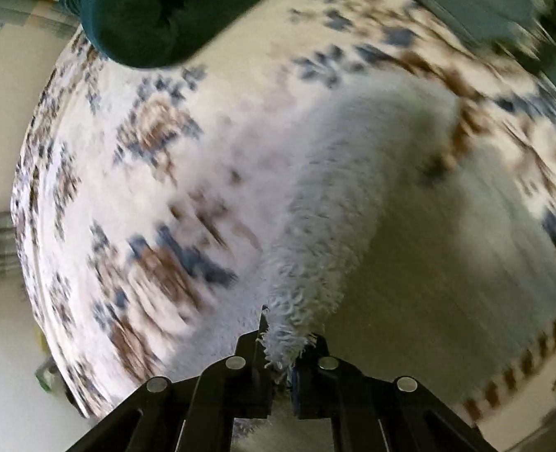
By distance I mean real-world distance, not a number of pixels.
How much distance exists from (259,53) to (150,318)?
1.440 feet

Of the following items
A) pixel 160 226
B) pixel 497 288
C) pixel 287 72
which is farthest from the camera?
pixel 160 226

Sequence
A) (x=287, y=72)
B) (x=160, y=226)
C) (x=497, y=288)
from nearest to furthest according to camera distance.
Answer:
(x=497, y=288), (x=287, y=72), (x=160, y=226)

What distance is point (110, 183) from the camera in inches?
16.27

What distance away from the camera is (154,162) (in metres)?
0.36

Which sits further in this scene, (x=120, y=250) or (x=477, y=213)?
(x=120, y=250)

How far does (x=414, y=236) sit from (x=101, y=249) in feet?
1.76

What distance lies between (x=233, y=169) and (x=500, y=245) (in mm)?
316

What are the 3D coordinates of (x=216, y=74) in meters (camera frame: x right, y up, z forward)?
(-0.087, 0.220, 0.310)

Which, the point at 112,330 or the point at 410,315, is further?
the point at 112,330

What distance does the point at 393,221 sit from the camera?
23.0 centimetres

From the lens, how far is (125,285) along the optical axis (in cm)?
39.5

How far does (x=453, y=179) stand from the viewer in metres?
0.21

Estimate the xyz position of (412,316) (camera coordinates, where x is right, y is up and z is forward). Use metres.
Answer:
(0.136, -0.089, 0.219)

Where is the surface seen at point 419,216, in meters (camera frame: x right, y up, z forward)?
(0.139, 0.011, 0.220)

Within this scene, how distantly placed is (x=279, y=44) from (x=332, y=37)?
0.07m

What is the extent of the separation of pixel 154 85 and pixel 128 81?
11.7 centimetres

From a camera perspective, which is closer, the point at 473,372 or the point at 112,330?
the point at 473,372

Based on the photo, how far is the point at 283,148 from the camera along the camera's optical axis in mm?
274

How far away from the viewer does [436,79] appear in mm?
204

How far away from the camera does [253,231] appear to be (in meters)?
0.29

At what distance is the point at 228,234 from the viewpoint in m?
0.30

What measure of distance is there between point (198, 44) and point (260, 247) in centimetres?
32.4
